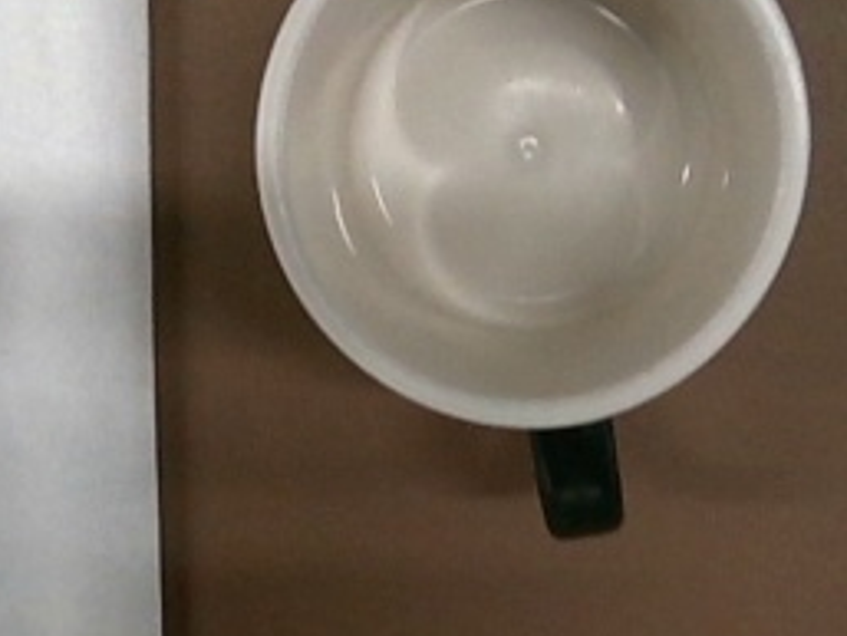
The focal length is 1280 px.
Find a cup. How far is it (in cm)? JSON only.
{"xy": [532, 116], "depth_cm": 29.8}
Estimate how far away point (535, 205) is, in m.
0.303
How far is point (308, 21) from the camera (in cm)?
21.7
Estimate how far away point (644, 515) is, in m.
0.322
